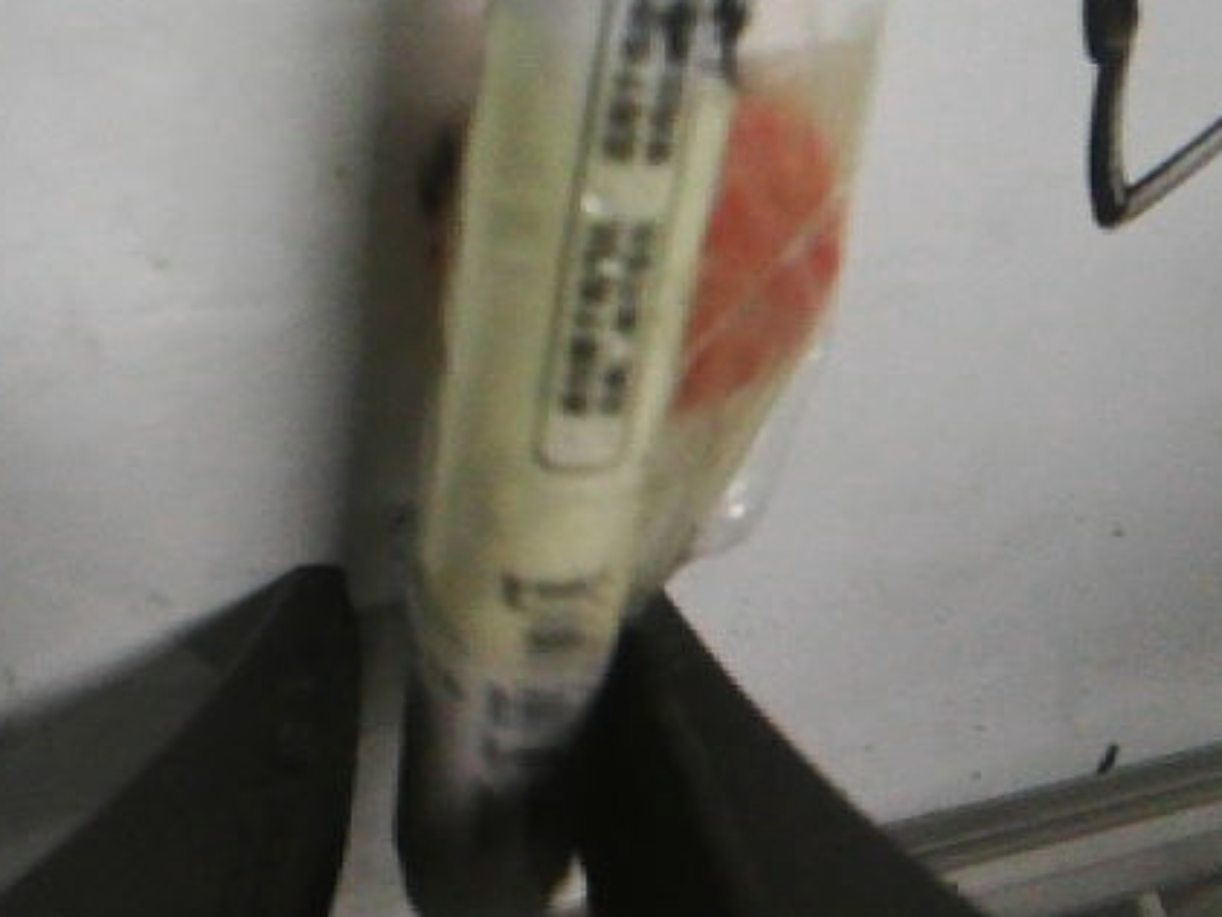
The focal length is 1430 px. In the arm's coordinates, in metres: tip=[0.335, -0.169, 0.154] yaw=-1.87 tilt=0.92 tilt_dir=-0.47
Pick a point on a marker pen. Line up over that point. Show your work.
Marker pen: at (619, 268)
Where the gripper would land: (467, 676)
Error right in the image ≈ -0.003 m
Error up in the image ≈ 0.012 m
Image right, in the arm's axes = (cos(yaw), sin(yaw)) = (cos(-1.87), sin(-1.87)) = (-0.295, -0.956)
Image up, in the arm's axes = (-sin(yaw), cos(yaw)) = (0.956, -0.295)
Move = error right * image right + error up * image up = -0.003 * (-0.295, -0.956) + 0.012 * (0.956, -0.295) = (0.012, -0.001) m
New position = tip + move = (0.335, -0.169) + (0.012, -0.001) = (0.347, -0.170) m
Distance to move = sqrt(0.012^2 + (-0.001)^2) = 0.012 m
Lined up before the move (within 0.02 m)? 0.012 < 0.02, so yes
